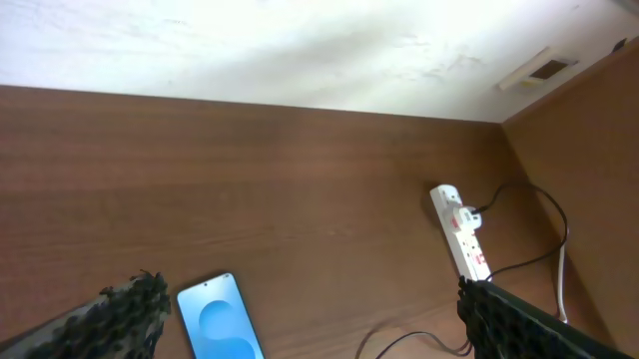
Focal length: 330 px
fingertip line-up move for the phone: 12cm left; 27cm down.
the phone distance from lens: 39cm.
